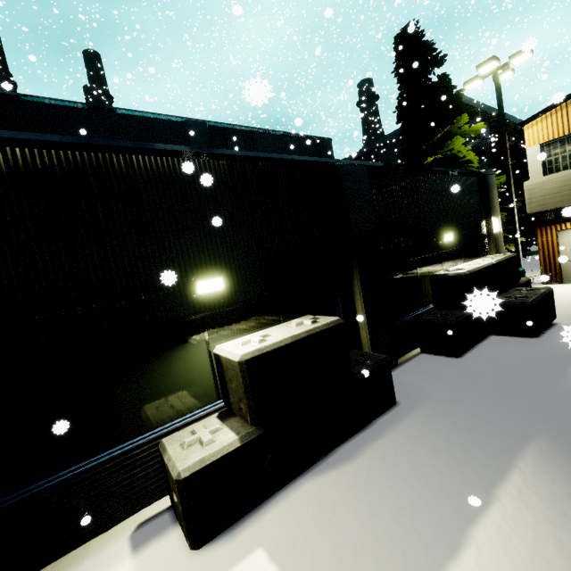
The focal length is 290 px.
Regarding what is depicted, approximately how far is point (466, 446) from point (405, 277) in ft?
15.9

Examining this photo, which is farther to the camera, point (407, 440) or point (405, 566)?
point (407, 440)

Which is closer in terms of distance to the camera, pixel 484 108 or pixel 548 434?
pixel 548 434

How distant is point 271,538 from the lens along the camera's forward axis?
321cm

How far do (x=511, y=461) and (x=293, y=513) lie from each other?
9.31 feet

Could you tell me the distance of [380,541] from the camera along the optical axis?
2959 millimetres

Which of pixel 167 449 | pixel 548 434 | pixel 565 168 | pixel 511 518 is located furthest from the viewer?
pixel 565 168

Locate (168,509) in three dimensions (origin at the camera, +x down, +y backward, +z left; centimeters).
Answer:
(306, -390, 160)

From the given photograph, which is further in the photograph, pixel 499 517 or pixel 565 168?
pixel 565 168

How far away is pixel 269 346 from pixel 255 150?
523 inches

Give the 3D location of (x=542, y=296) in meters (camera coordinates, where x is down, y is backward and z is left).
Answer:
(0.30, -7.64, -6.88)

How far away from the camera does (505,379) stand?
557 cm

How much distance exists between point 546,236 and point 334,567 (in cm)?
1664

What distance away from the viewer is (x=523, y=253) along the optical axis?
536 inches

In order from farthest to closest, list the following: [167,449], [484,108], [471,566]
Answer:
1. [484,108]
2. [167,449]
3. [471,566]

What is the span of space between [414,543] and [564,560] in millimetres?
1219

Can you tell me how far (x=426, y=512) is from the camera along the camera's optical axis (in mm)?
3168

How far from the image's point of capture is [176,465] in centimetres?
329

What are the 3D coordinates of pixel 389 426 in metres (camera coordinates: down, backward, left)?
(2.36, -4.80, -1.75)

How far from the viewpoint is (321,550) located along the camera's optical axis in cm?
297

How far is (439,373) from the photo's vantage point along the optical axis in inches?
249

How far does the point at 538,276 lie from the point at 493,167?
16.2 metres

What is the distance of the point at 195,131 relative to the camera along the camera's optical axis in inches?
497
